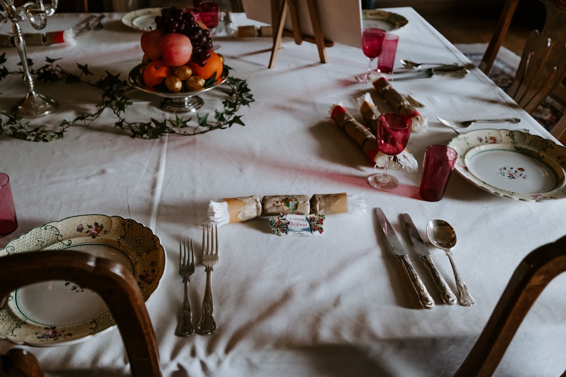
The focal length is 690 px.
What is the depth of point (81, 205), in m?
1.207
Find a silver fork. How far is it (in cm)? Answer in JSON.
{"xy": [208, 264], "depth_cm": 106.9}
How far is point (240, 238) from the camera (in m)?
1.136
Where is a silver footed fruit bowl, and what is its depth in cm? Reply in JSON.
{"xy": [176, 98], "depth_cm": 152.4}
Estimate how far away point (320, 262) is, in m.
1.090
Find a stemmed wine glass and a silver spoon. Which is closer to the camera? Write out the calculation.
Stemmed wine glass: pixel (390, 146), depth ≈ 125.3 cm
Silver spoon: pixel (446, 243), depth ≈ 111.3 cm
Comparison: 111.3 < 125.3
Answer: silver spoon
